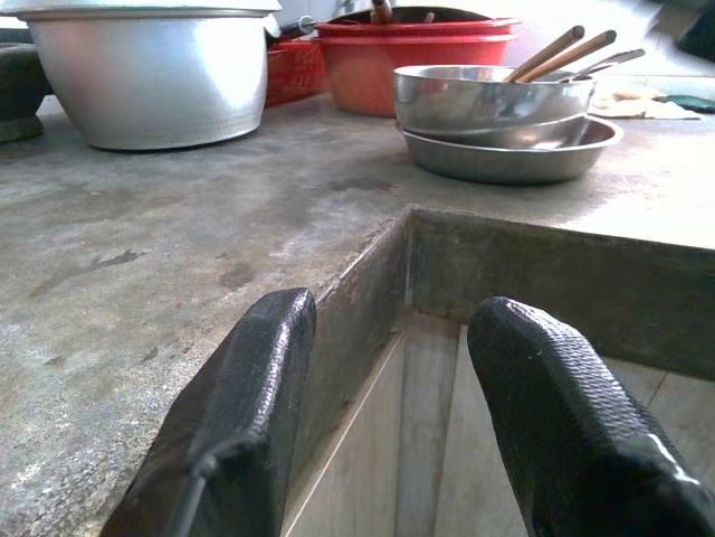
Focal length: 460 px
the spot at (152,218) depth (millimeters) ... 271
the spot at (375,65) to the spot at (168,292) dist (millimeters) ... 433
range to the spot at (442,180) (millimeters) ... 334
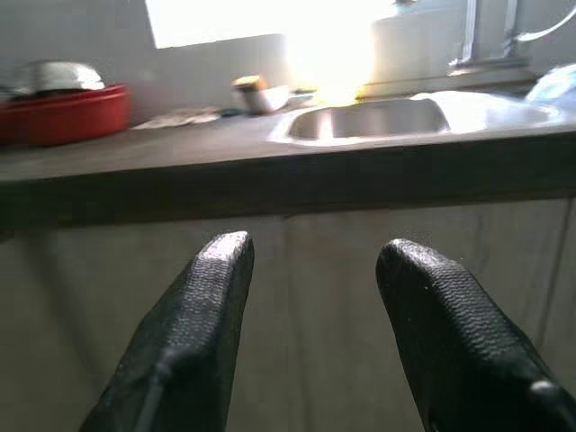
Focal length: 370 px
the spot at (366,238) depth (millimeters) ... 545
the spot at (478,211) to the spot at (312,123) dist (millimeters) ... 502
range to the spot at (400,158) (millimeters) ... 469
